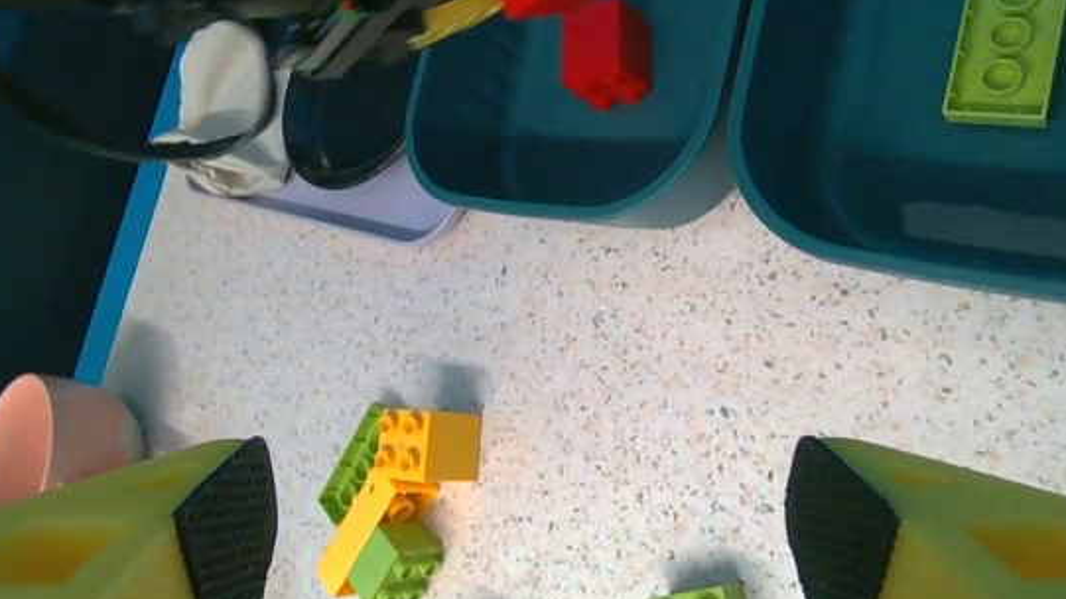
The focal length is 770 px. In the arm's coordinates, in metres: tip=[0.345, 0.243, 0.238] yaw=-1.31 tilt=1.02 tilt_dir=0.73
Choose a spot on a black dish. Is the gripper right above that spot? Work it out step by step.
Black dish: at (343, 131)
Where the gripper would land: (923, 499)
Gap right in the image ≈ -0.295 m
Gap up in the image ≈ 0.225 m
Image right, in the arm's axes = (cos(yaw), sin(yaw)) = (cos(-1.31), sin(-1.31)) = (0.258, -0.966)
Image up, in the arm's axes = (-sin(yaw), cos(yaw)) = (0.966, 0.258)
Move = gap right × image right + gap up × image up = -0.295 × (0.258, -0.966) + 0.225 × (0.966, 0.258) = (0.141, 0.343) m
Goal = tip + move = (0.345, 0.243) + (0.141, 0.343) = (0.486, 0.586) m
Distance to move = √(0.141² + 0.343²) = 0.371 m
Lined up (within 0.02 m)? 0.371 ≥ 0.02, so no
